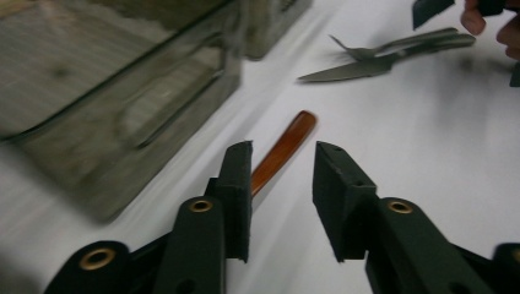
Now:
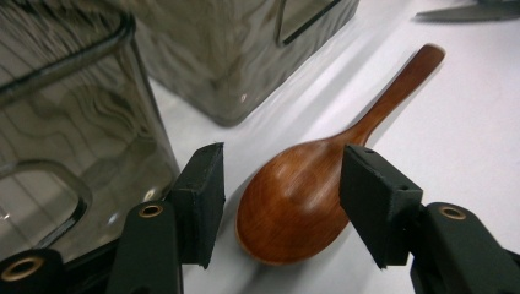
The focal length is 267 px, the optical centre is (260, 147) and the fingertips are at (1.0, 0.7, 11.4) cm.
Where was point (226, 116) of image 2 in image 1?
[102, 215]
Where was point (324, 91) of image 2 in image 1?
[204, 170]
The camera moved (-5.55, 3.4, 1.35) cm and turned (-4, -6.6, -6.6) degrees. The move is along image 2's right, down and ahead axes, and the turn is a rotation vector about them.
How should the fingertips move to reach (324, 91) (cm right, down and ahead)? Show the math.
In image 1: (204, 170)
Lens distortion: small
Without the rotation = (204, 170) rotated by (4, 6.6, 6.6) degrees = (234, 146)
Disparity in x = 234 - 324 = -90 px
Pixels from centre = 234 - 260 = -26 px
Depth = (focal length * move right - pixels from centre * move ahead) / disparity = (267 * (-5.55) - (-26) * 1.35) / (-90) = (-1481.85 - (-35.1)) / (-90) = -1446.75 / (-90) = 16.1 cm
Right of the camera = (x - centre x) * depth / focal length = (324 - 260) * 16.1 / 267 = 3.9 cm
Down from the camera = (y - centre y) * depth / focal length = (91 - 147) * 16.1 / 267 = -3.4 cm
Offset = (right, down, depth) - fingertips = (3.9, -3.4, 16.1) - (1.0, 0.7, 11.4) = (2.9, -4.1, 4.7) cm
Between the fingers? no
